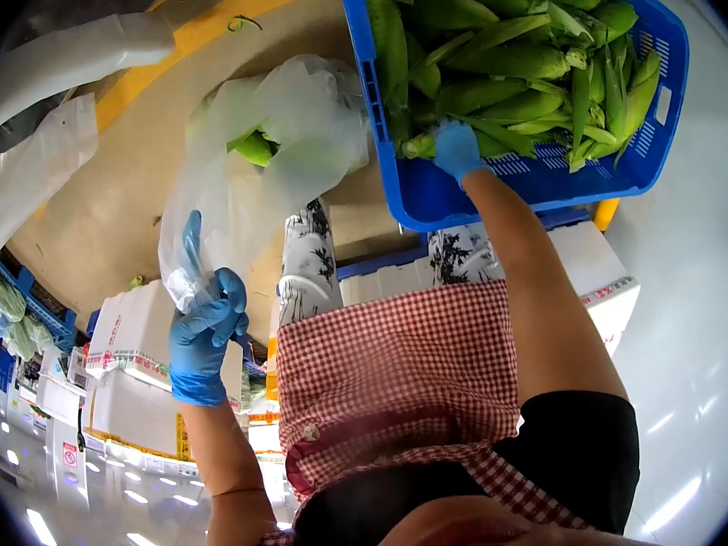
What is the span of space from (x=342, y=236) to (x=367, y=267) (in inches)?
5.35

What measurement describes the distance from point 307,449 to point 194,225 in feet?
1.206

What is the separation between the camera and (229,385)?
1091 mm

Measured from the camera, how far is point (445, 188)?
0.502 m

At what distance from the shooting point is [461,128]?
1.429ft

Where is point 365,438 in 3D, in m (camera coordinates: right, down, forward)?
(0.000, 0.263, 0.391)

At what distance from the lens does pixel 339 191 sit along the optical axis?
848mm

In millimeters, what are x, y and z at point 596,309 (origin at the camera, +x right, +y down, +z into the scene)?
(672, 109, 598)

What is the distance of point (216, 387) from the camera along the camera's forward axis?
9.89 inches

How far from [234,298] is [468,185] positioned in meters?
0.351

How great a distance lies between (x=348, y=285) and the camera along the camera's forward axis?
2.881ft

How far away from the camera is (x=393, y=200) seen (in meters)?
0.400

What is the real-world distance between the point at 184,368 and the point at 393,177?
342 millimetres

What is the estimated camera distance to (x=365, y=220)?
3.100 feet

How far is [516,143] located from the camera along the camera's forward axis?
18.24 inches

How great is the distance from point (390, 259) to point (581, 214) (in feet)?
2.453

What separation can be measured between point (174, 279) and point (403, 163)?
0.463 meters

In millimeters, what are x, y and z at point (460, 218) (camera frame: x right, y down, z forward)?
(163, -92, 448)
